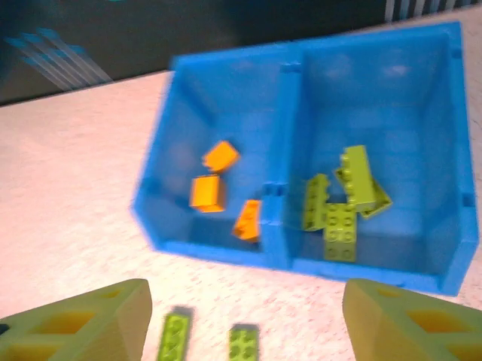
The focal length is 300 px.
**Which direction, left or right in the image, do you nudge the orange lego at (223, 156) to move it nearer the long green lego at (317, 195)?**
Right

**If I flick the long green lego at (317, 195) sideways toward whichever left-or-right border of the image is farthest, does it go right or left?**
Left

